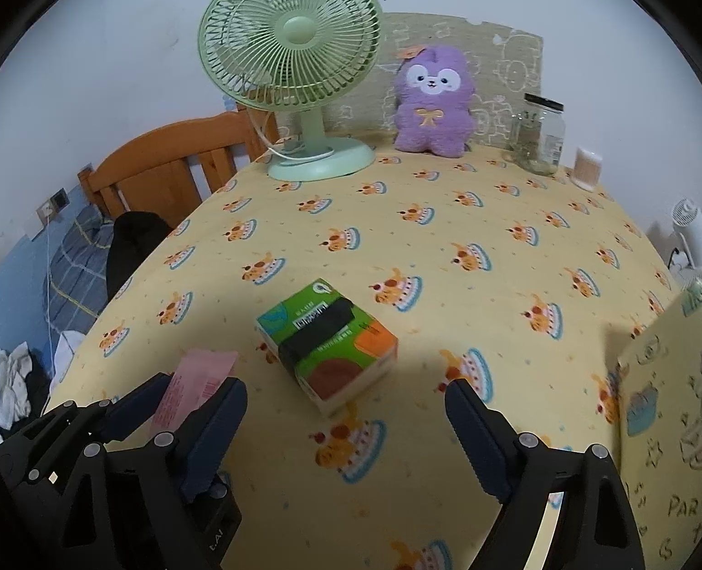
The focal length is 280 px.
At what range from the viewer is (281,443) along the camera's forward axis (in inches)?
5.14

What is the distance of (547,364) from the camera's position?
0.15 meters

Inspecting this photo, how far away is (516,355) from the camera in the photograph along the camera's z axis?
15.5cm

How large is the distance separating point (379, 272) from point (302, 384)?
0.369ft

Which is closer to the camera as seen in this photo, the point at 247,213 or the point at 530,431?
the point at 530,431

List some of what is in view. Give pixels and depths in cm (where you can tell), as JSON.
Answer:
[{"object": "green tissue pack", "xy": [330, 343], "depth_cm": 15.0}, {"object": "small cotton swab container", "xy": [587, 168]}]

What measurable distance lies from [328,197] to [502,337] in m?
0.25

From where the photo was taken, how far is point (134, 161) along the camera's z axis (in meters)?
0.62

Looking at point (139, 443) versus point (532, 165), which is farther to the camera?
point (532, 165)

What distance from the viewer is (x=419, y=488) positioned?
0.11 metres

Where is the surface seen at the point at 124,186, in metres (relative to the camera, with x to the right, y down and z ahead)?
(-0.785, -0.367, 0.701)

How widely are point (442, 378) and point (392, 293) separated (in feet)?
0.24

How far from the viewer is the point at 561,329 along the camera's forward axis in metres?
0.16

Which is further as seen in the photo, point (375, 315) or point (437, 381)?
point (375, 315)

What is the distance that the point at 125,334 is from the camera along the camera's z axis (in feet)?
0.64

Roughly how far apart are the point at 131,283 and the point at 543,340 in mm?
396

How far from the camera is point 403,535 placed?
90 millimetres

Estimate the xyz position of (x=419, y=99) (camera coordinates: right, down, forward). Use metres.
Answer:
(0.112, -0.304, 0.376)
